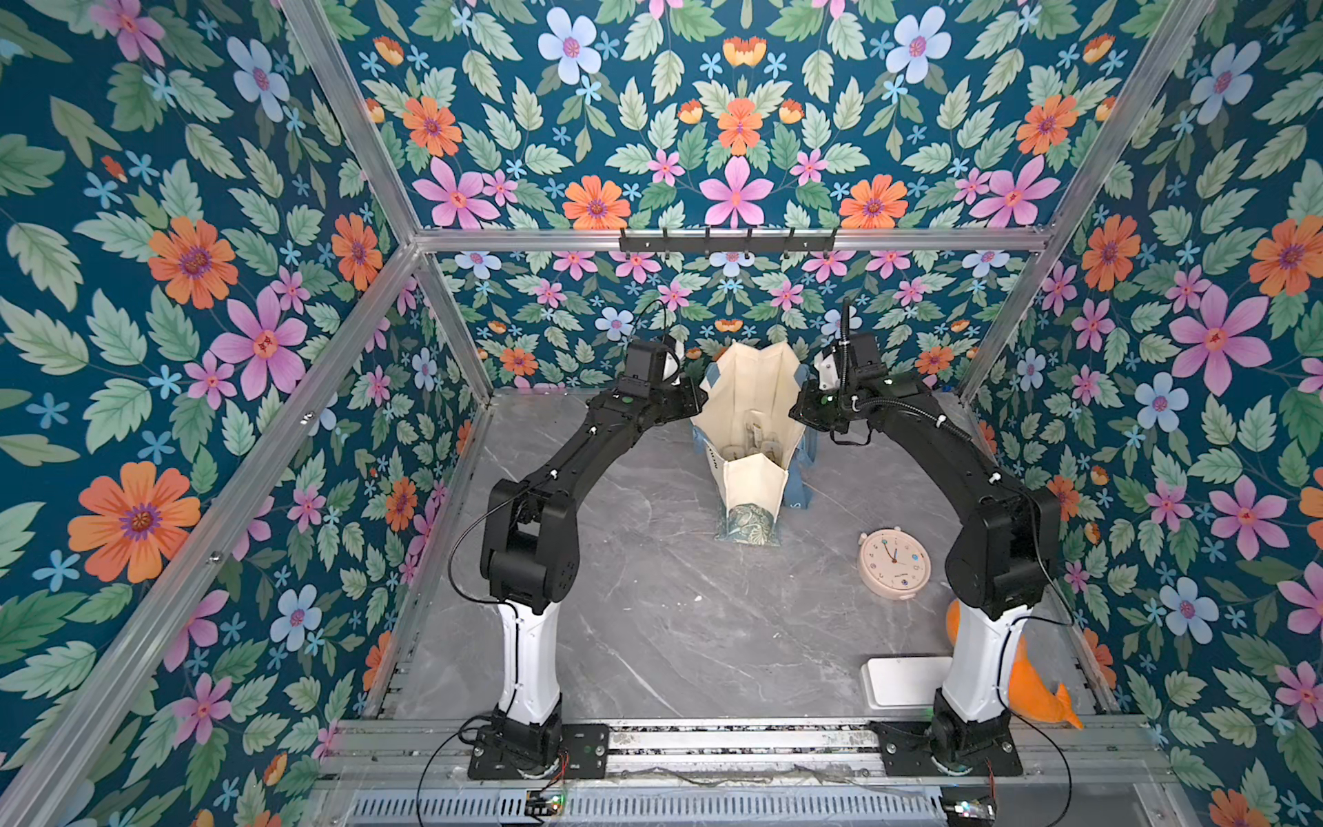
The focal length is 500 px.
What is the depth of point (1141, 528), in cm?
79.4
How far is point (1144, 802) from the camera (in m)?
0.728
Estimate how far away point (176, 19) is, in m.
0.548
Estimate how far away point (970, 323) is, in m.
1.115
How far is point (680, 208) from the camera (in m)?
0.919
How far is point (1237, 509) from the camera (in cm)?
64.8
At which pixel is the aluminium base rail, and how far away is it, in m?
(370, 772), 0.751 m
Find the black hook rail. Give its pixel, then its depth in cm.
(691, 244), 93.9 cm
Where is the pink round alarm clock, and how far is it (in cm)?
(894, 562), 92.2 cm
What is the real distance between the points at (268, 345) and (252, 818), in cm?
60.6
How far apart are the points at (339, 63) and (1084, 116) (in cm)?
113.9
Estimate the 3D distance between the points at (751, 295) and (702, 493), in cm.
43.1
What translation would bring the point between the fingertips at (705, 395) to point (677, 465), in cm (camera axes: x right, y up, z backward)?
-5.9, -13.9, -14.8
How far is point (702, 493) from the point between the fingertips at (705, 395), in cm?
22.2
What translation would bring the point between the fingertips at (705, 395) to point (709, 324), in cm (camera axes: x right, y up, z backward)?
1.1, 17.3, -17.7
